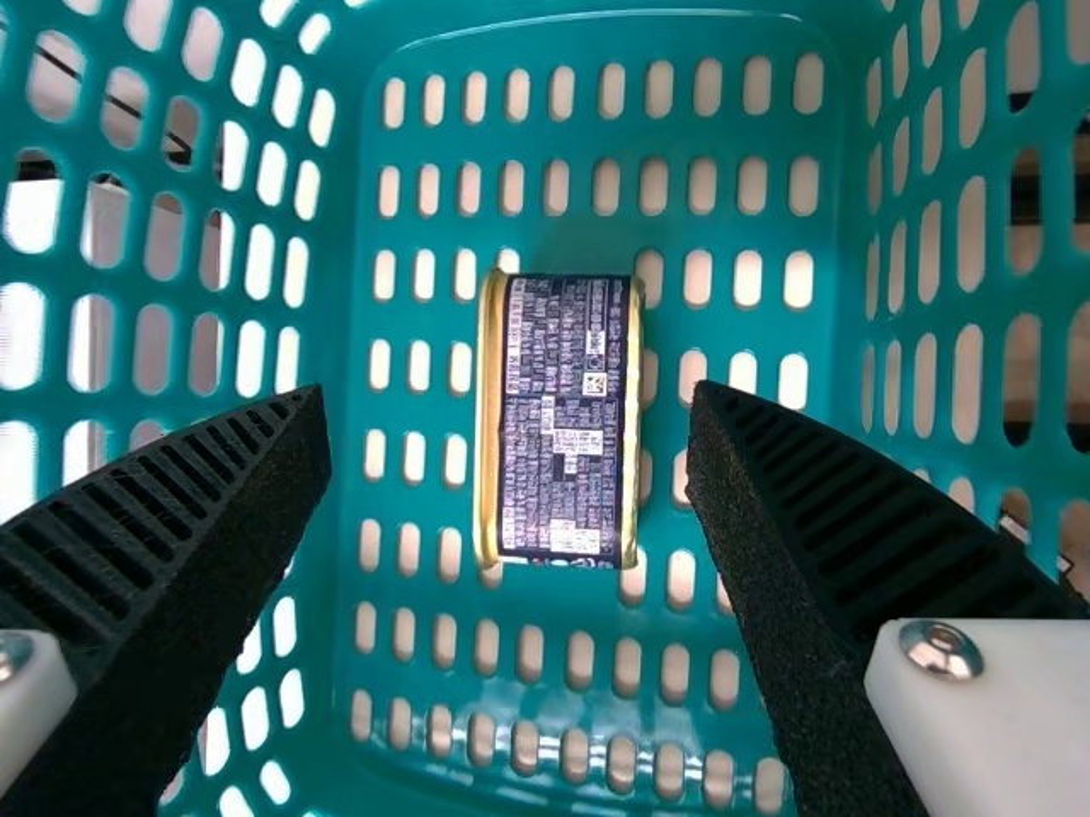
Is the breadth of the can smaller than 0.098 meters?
Yes.
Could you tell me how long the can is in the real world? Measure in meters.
0.09 meters.
